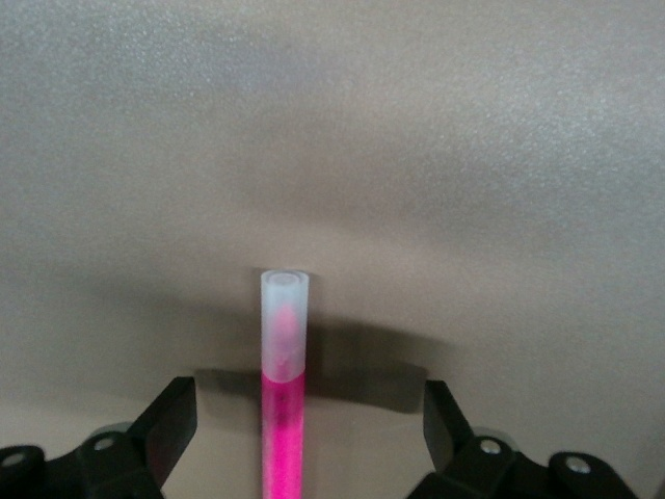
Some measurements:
Operator: Checking: how far is the spot at pixel (x=533, y=166) from my camera right now?
Options: 25.8 centimetres | 12.0 centimetres
Robot: 12.0 centimetres
Operator: Of the spot at pixel (x=575, y=78) and the spot at pixel (x=280, y=406), which is a longer way from the camera?
Options: the spot at pixel (x=280, y=406) | the spot at pixel (x=575, y=78)
Robot: the spot at pixel (x=280, y=406)
Operator: Say the depth of the spot at pixel (x=573, y=57).
Options: 2.6 centimetres | 1.3 centimetres | 10.9 centimetres | 5.3 centimetres
Robot: 10.9 centimetres
Operator: Compare the depth of the spot at pixel (x=53, y=480) and the spot at pixel (x=350, y=360). Which is farther?
Options: the spot at pixel (x=53, y=480) | the spot at pixel (x=350, y=360)
Robot: the spot at pixel (x=350, y=360)
Operator: How far is the spot at pixel (x=565, y=111) from where the picture was taken?
Options: 17.8 centimetres | 11.4 centimetres | 7.3 centimetres
Robot: 11.4 centimetres
